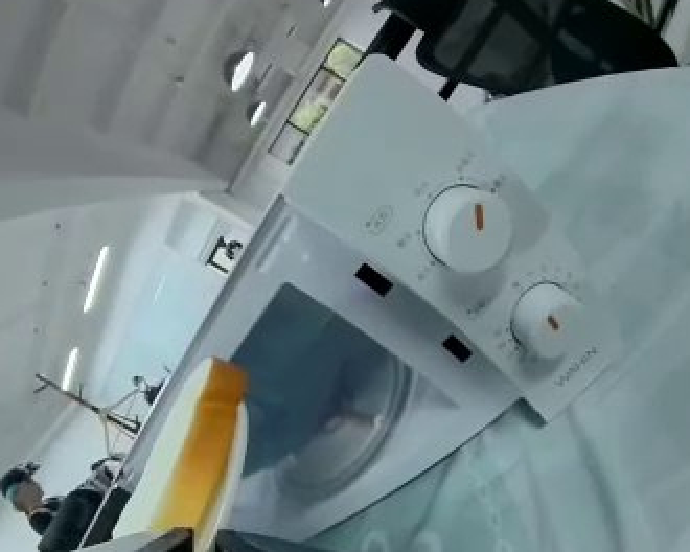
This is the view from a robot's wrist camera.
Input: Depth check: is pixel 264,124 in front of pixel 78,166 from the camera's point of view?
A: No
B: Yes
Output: A
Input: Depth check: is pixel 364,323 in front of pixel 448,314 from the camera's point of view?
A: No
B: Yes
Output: A
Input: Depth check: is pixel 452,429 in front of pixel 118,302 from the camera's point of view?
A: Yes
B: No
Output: A
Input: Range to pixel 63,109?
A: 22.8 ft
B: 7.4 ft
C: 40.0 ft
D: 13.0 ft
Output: B
